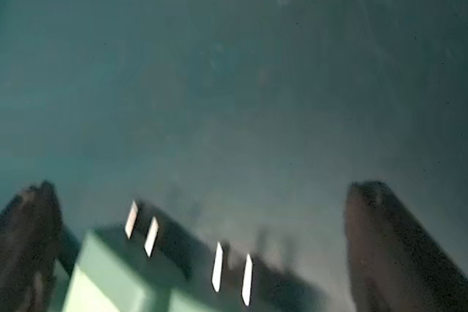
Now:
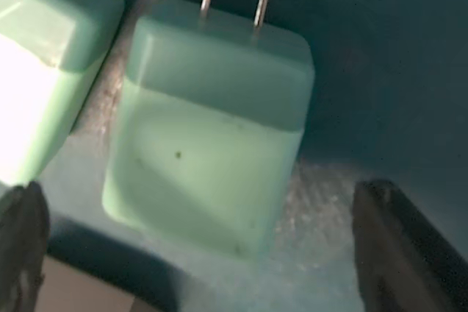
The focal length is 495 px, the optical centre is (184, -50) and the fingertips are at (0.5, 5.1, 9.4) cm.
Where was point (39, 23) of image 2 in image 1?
[123, 290]
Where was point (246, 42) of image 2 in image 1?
out of view
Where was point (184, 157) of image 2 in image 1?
out of view
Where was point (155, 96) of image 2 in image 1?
out of view
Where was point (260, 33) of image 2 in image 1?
[248, 308]
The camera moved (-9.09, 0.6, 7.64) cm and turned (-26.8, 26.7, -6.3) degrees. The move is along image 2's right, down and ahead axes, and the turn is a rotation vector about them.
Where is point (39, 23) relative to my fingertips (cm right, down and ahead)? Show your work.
In image 1: (123, 290)
Lens distortion: small
Without the rotation = (123, 290) rotated by (26.8, -26.7, 6.3) degrees = (-137, 24)
Parallax in x = -137 - 39 = -176 px
Pixels from centre = -137 - 184 = -321 px
Depth = (focal length * move right - pixels from centre * move ahead) / parallax = (495 * (-9.09) - (-321) * 7.64) / (-176) = (-4499.55 - (-2452.44)) / (-176) = -2047.11 / (-176) = 11.6 cm
Right of the camera = (x - centre x) * depth / focal length = (39 - 184) * 11.6 / 495 = -3.4 cm
Down from the camera = (y - centre y) * depth / focal length = (23 - (-50)) * 11.6 / 495 = 1.7 cm
Offset = (right, down, depth) - fingertips = (-3.4, 1.7, 11.6) - (0.5, 5.1, 9.4) = (-3.9, -3.4, 2.2) cm
If I closed now, would that point be between the fingertips? no
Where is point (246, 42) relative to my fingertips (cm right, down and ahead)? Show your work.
In image 1: out of view, so can't triangulate
Depth by eye ≈ 11.3 cm
Right of the camera = (x - centre x) * depth / focal length = (246 - 184) * 11.3 / 495 = 1.4 cm
Down from the camera = (y - centre y) * depth / focal length = (42 - (-50)) * 11.3 / 495 = 2.1 cm
Offset = (right, down, depth) - fingertips = (1.4, 2.1, 11.3) - (0.5, 5.1, 9.4) = (0.9, -3.0, 1.9) cm
If I closed now, would that point be between the fingertips? no
